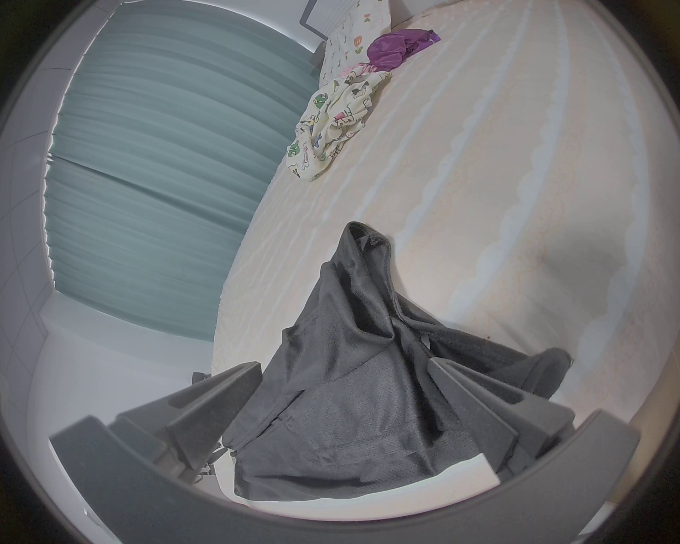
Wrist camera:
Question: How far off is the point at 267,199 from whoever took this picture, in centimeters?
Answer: 88.2

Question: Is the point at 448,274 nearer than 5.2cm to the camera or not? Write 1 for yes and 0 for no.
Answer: 0

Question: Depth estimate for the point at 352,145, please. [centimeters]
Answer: 28.9

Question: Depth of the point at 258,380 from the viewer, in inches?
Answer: 3.3

